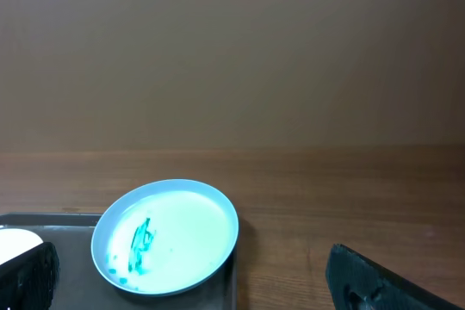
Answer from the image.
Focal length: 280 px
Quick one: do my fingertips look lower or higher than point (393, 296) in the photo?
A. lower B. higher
B
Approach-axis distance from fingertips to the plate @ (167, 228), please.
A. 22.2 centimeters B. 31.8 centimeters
A
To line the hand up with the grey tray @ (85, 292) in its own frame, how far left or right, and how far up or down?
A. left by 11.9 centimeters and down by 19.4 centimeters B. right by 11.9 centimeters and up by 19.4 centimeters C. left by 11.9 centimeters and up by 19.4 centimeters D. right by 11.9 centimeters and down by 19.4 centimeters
A
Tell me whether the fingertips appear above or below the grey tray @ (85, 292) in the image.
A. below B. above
B
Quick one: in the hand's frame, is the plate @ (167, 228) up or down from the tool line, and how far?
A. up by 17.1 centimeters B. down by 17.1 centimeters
B
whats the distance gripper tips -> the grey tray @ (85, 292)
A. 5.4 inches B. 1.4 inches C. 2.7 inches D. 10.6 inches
D
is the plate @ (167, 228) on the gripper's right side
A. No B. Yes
A
